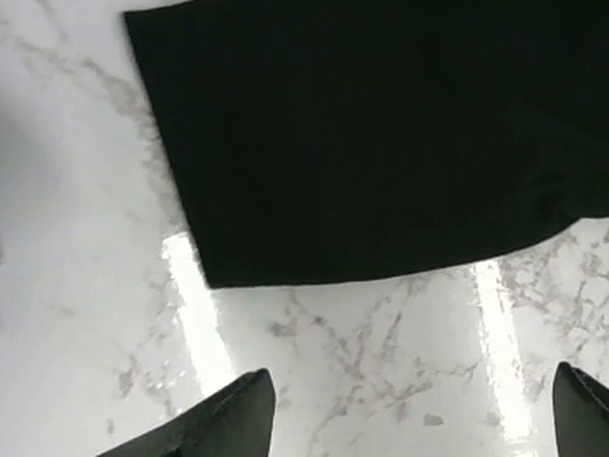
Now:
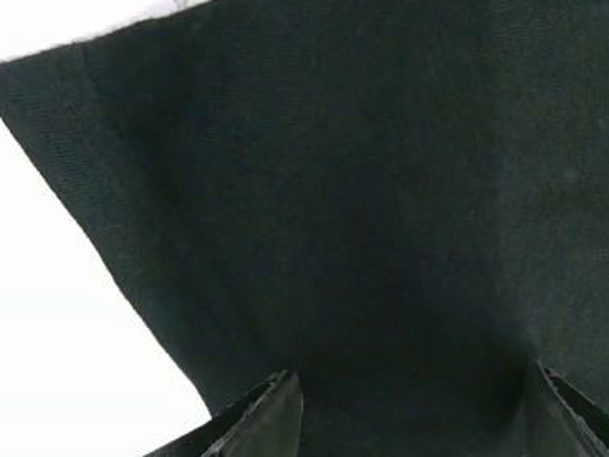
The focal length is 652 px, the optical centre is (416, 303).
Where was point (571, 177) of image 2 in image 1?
[390, 98]
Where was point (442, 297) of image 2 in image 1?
[336, 159]
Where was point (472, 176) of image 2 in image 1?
[346, 95]
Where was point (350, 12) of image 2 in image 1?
[291, 23]
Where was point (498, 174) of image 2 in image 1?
[357, 94]
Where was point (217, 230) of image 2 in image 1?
[228, 122]
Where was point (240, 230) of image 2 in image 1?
[239, 122]
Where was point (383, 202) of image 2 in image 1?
[306, 108]
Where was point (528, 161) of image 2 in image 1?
[370, 89]
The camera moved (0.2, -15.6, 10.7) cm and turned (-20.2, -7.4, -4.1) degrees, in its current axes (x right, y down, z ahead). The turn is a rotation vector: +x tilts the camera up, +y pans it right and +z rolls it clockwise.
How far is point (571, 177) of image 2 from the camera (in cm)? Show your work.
In image 1: (390, 98)
Lens distortion: small
Corrected for the turn = (390, 98) rotated by (20.2, 7.4, 4.1) degrees = (506, -201)
Shift in y = -201 - 177 = -378 px
Pixels from centre = -201 - 303 = -504 px
Depth = (focal length * move down - pixels from centre * move ahead) / shift = (652 * (-15.6) - (-504) * 10.7) / (-378) = (-10171.2 - (-5392.8)) / (-378) = -4778.4 / (-378) = 12.6 cm
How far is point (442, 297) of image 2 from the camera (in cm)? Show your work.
In image 1: (336, 159)
Lens distortion: small
Corrected for the turn = (336, 159) rotated by (20.2, 7.4, 4.1) degrees = (437, -116)
Shift in y = -116 - 297 = -413 px
Pixels from centre = -116 - 303 = -419 px
Depth = (focal length * move down - pixels from centre * move ahead) / shift = (652 * (-15.6) - (-419) * 10.7) / (-413) = (-10171.2 - (-4483.3)) / (-413) = -5687.9 / (-413) = 13.8 cm
